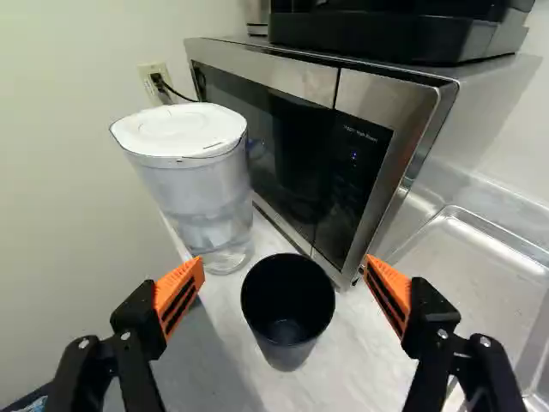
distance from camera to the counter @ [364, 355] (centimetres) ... 29.0
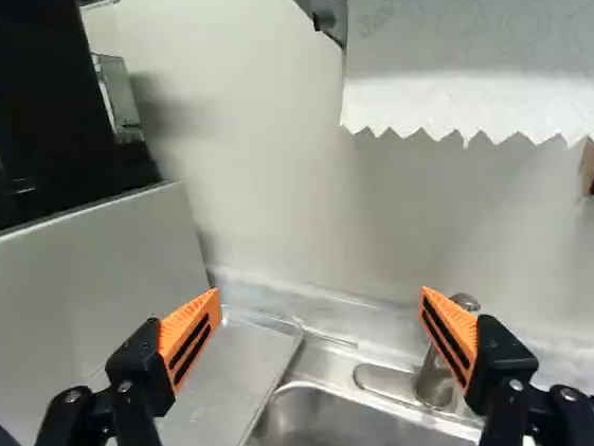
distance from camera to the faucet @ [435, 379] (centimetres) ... 34.1
